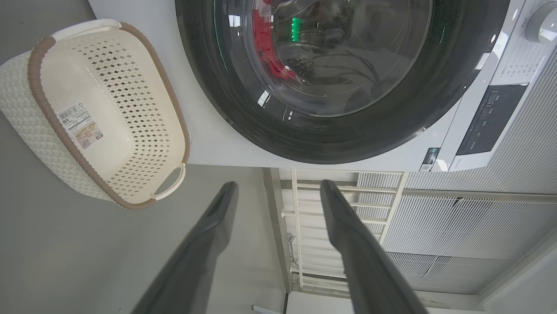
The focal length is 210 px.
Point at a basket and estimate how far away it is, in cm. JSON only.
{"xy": [89, 107], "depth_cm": 39.8}
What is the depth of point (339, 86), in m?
0.417
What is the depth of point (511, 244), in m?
1.581
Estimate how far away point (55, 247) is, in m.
0.342
